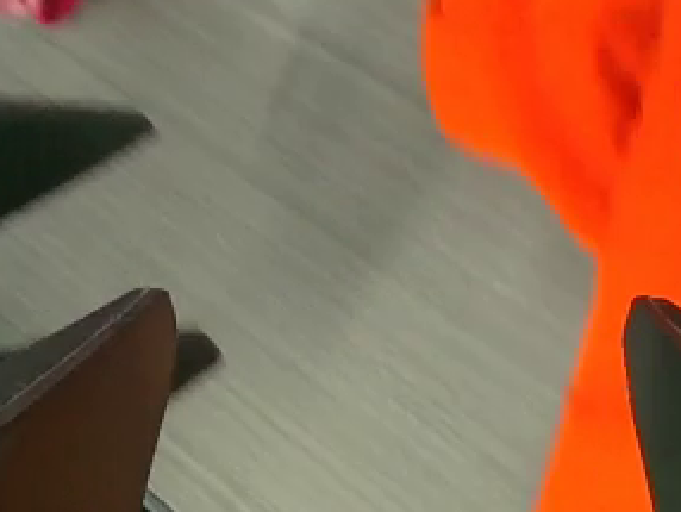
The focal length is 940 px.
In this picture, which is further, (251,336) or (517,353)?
(251,336)

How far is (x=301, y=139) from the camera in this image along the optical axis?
372 mm

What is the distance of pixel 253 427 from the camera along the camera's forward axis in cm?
41.3

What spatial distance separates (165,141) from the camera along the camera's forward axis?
40.7 centimetres

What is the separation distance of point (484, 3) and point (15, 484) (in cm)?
23.6

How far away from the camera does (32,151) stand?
0.939ft

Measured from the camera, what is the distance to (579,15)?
0.277 metres

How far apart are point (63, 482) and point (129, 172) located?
0.326 meters

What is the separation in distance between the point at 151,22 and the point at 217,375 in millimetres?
155

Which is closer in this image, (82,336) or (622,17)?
(82,336)

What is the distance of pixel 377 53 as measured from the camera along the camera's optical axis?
348 mm

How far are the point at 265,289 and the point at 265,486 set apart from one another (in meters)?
0.089

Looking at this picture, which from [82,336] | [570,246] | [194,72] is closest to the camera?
[82,336]

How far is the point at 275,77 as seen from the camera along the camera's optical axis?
0.373 m

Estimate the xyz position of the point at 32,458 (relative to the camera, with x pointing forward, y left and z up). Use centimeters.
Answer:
(9.7, 3.1, -2.0)

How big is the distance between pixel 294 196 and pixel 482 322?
0.302ft

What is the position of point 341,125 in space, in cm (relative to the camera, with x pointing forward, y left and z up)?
(36.2, -0.1, 5.1)

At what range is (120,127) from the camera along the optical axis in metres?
0.290

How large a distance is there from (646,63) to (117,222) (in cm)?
25.2

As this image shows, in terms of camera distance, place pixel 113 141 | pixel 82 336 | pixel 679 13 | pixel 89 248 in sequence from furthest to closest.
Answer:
1. pixel 89 248
2. pixel 113 141
3. pixel 679 13
4. pixel 82 336

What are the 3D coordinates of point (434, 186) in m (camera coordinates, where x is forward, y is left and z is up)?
(0.346, -0.035, 0.026)

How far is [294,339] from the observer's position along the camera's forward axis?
39.3cm

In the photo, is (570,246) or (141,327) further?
(570,246)
